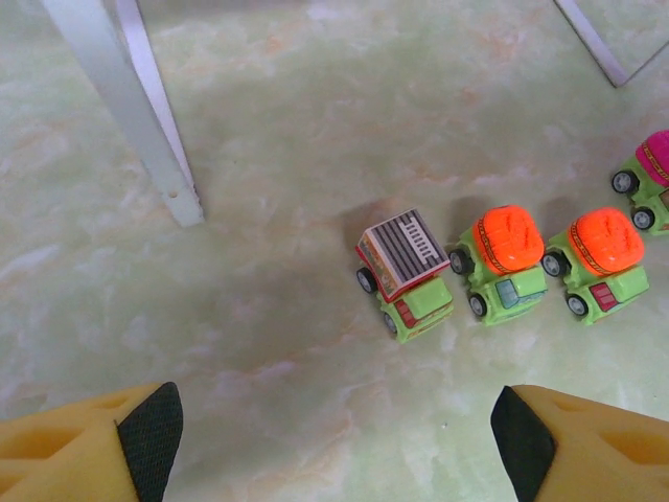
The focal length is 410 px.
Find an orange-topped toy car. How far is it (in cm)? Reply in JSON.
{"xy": [596, 255], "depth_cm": 18.5}
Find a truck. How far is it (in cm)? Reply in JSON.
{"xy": [400, 253], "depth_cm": 16.9}
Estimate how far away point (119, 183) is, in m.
0.20
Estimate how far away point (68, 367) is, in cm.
17.4
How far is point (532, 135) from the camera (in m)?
0.24
